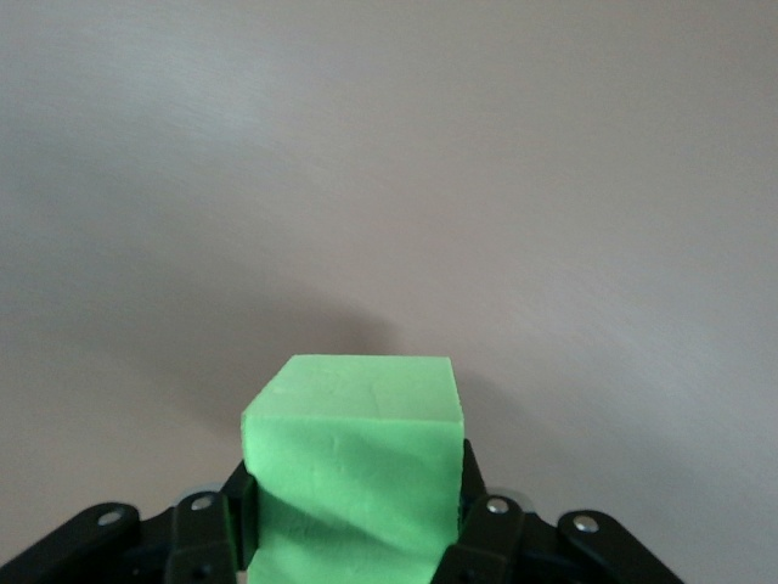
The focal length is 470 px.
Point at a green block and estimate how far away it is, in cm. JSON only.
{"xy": [353, 438], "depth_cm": 12.1}
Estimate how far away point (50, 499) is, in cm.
22.4
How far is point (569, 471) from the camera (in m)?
0.220
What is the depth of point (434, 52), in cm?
20.3
